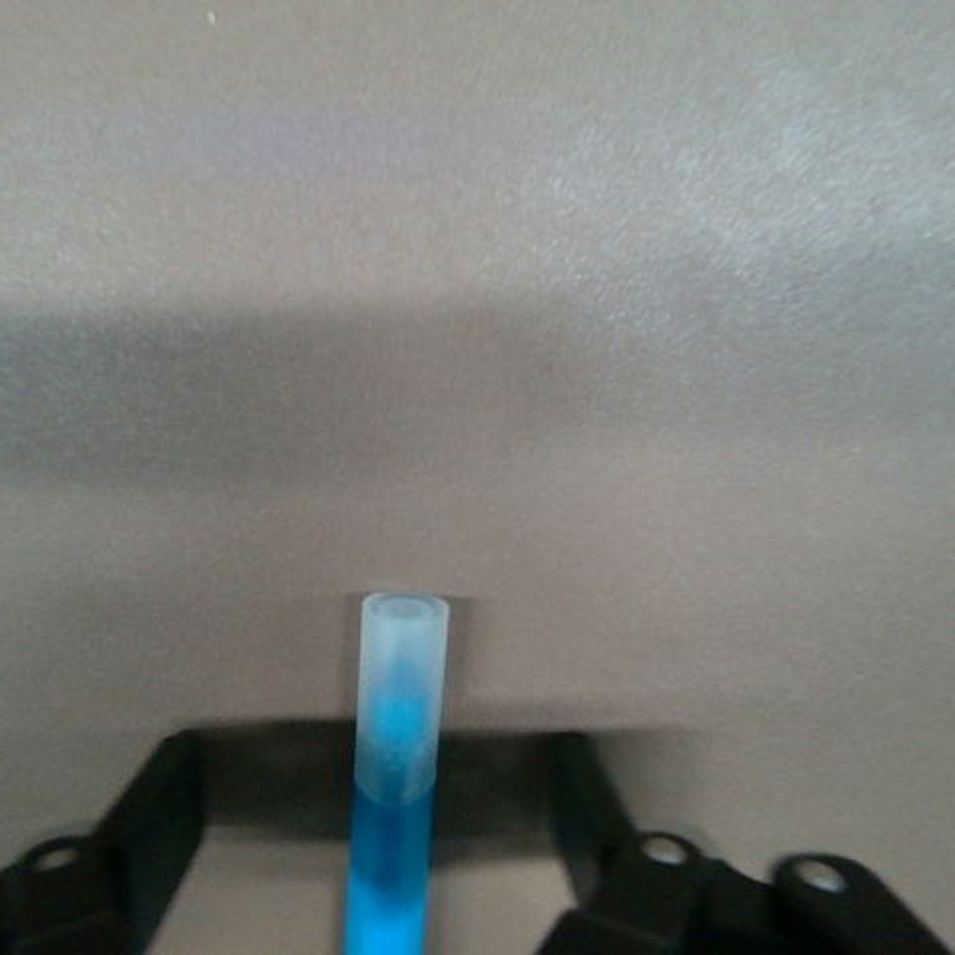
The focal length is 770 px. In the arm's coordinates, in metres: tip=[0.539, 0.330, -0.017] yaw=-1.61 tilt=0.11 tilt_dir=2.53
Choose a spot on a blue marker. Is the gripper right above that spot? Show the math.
Blue marker: at (396, 798)
Spot straight below the gripper: (375, 760)
Error right in the image ≈ 0.007 m
Error up in the image ≈ 0.007 m, after correcting for the viewing angle (in raw pixels, the point is below the landing spot)
Image right, in the arm's axes = (cos(yaw), sin(yaw)) = (cos(-1.61), sin(-1.61)) = (-0.039, -0.999)
Image up, in the arm's axes = (-sin(yaw), cos(yaw)) = (0.999, -0.039)
Move = error right × image right + error up × image up = 0.007 × (-0.039, -0.999) + 0.007 × (0.999, -0.039) = (0.007, -0.007) m
Goal = tip + move = (0.539, 0.330) + (0.007, -0.007) = (0.546, 0.323) m
Length of the move = √(0.007² + (-0.007)²) = 0.010 m
Lined up (within 0.02 m)? 0.010 < 0.02, so yes
